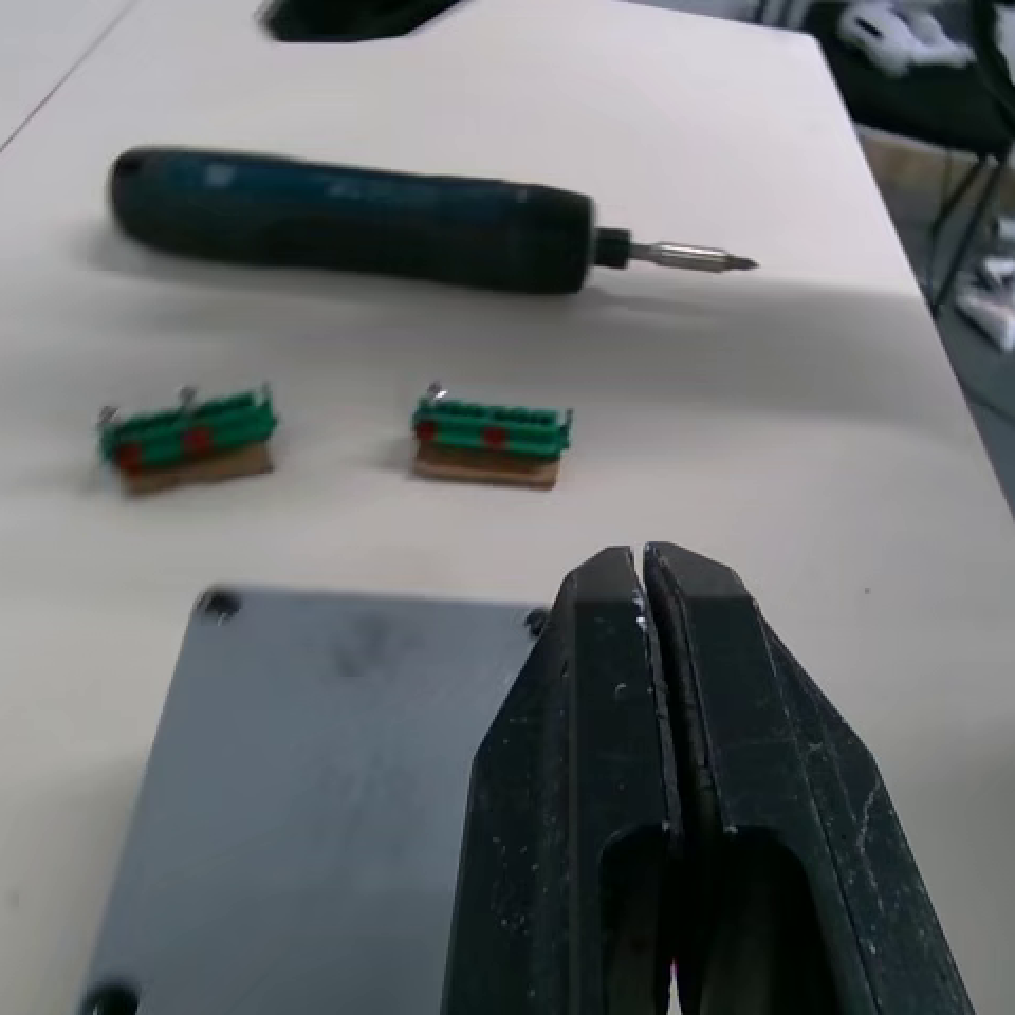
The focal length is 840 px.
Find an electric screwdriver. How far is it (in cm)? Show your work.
Position in the image: (214, 206)
Endpoints: (427, 278), (437, 177)
Apparent size = √((437 − 427)² + (278 − 177)²) = 101 px
Real size ≈ 3.7 cm
Depth = focal length × real size / apparent size = 840 × 3.7 / 101 = 30.8 cm
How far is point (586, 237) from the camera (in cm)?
31.2
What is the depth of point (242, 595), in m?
0.151
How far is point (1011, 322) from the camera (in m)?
1.363
